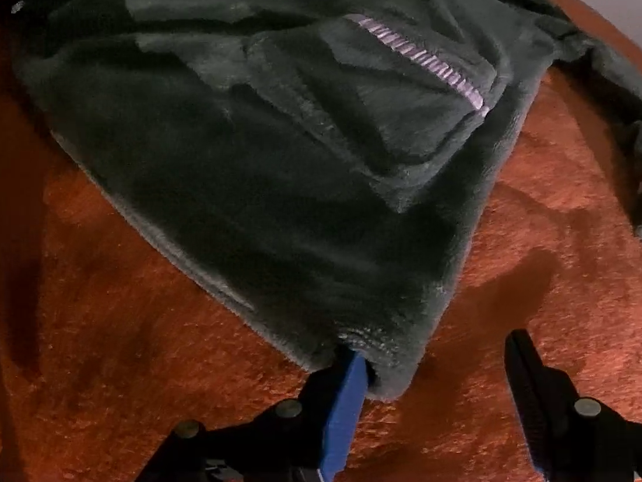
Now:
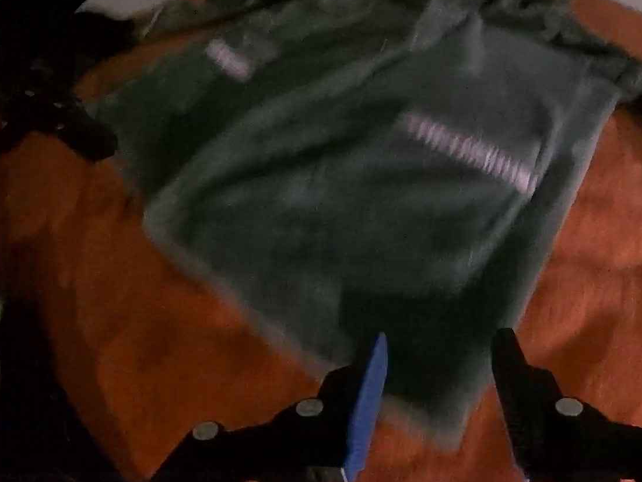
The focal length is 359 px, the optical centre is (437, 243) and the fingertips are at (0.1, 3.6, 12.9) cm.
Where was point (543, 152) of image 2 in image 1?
[497, 82]
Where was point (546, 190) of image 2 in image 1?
[497, 120]
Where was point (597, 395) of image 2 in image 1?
[540, 342]
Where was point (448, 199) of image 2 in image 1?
[401, 105]
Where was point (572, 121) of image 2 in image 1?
[515, 60]
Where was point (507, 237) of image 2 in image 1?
[457, 158]
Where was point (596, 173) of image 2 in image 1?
[532, 118]
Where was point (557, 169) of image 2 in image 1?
[507, 102]
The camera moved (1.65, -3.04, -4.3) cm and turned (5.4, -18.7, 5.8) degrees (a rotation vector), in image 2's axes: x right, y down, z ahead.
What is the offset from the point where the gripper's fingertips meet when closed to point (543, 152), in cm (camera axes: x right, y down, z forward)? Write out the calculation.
Match in image 1: (497, 82)
Lens distortion: too large to triangulate
Depth by eye ≈ 26.7 cm
Right of the camera ≈ 8.3 cm
Down from the camera ≈ -7.1 cm
Offset = (right, down, depth) − fingertips = (8.3, -7.1, 26.7) − (0.1, 3.6, 12.9) = (8.2, -10.7, 13.8) cm
Between the fingers? no
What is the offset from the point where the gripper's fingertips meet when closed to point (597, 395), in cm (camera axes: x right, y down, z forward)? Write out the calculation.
Match in image 1: (540, 342)
Lens distortion: too large to triangulate
Depth by eye ≈ 18.9 cm
Right of the camera ≈ 9.7 cm
Down from the camera ≈ 9.2 cm
Offset = (right, down, depth) − fingertips = (9.7, 9.2, 18.9) − (0.1, 3.6, 12.9) = (9.6, 5.6, 6.0) cm
Between the fingers? no
